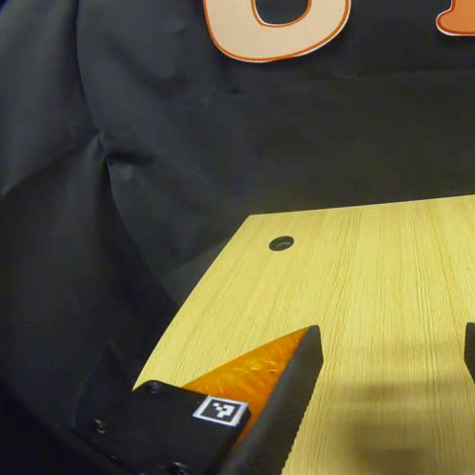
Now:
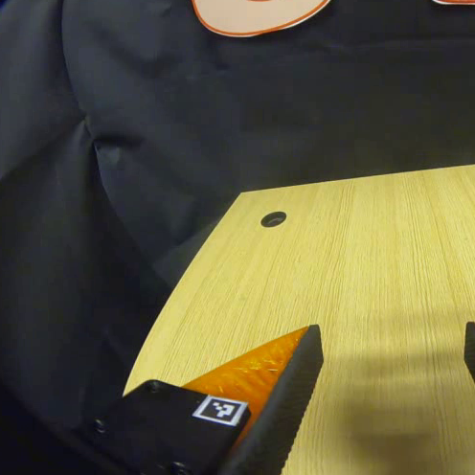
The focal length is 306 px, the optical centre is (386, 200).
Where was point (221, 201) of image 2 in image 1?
[230, 223]
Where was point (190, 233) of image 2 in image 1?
[197, 251]
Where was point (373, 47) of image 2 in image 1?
[382, 77]
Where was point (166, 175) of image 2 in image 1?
[176, 194]
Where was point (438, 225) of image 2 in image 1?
[441, 253]
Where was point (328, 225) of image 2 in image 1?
[335, 250]
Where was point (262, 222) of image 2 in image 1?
[270, 246]
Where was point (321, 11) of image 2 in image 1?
[332, 41]
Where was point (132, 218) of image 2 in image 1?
[141, 234]
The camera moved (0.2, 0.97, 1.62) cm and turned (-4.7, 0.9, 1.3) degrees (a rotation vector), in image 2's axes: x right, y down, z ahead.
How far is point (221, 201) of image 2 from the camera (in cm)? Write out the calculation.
Match in image 1: (230, 223)
Lens distortion: too large to triangulate
Depth by eye ≈ 60.7 cm
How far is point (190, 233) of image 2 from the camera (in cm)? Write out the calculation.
Match in image 1: (197, 251)
Lens distortion: too large to triangulate
Depth by eye ≈ 57.5 cm
